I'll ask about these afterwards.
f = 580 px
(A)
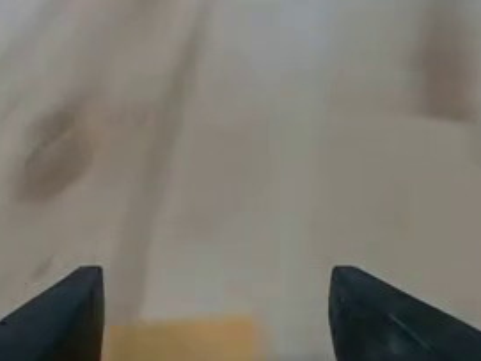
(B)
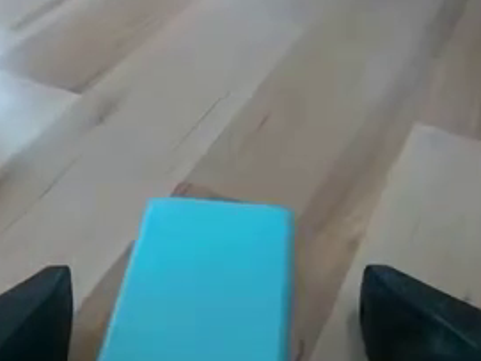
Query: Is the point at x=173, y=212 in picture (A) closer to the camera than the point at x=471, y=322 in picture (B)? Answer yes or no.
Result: No.
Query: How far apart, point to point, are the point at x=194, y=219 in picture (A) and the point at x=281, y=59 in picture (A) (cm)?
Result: Roughly 6.9cm.
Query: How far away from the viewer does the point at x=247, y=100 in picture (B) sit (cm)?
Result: Roughly 16.1cm.
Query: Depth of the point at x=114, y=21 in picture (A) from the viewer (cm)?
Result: Roughly 19.5cm.
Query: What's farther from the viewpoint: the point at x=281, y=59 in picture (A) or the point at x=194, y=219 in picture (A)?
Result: The point at x=281, y=59 in picture (A).
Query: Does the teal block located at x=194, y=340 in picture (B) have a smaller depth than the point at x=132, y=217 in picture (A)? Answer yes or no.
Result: Yes.
